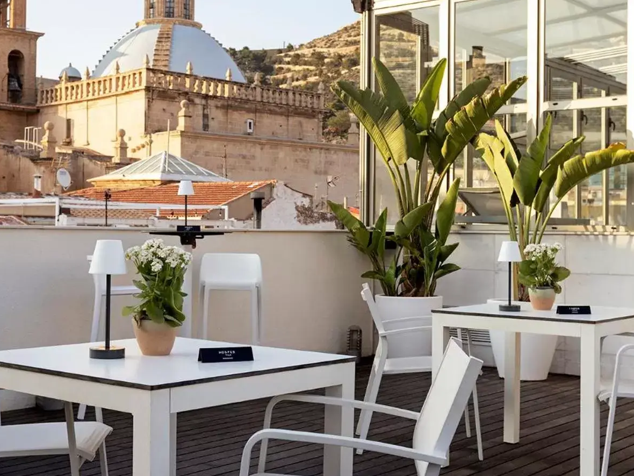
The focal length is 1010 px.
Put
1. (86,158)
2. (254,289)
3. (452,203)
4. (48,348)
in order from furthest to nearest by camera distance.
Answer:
(86,158) > (452,203) > (254,289) > (48,348)

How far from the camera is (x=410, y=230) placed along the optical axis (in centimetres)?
804

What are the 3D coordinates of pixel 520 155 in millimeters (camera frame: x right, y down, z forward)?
(1676, -681, 8459)

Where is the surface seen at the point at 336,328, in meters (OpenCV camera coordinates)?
(0.16, 0.77, 8.73)

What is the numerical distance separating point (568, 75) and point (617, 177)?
95 cm

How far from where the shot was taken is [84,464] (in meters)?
4.88

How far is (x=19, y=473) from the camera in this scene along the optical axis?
4.64 metres

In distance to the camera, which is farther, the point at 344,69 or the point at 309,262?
the point at 344,69

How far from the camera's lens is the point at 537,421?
633 centimetres

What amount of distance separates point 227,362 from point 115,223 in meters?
18.1

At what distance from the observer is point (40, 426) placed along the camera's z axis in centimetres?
361

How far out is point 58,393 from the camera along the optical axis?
287 cm

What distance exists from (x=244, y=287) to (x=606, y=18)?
3797 mm

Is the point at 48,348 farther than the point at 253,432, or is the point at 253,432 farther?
the point at 253,432

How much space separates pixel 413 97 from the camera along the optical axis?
9320mm

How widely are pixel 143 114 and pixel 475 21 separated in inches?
1111

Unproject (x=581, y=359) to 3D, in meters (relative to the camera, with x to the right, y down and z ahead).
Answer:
(1.21, 0.55, 4.74)

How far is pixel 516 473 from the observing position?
4970 millimetres

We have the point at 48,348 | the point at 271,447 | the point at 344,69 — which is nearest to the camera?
the point at 48,348

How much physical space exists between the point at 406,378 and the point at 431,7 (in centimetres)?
346

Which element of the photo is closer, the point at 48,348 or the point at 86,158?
the point at 48,348

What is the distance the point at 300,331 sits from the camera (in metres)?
8.37

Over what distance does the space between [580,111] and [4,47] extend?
120 feet
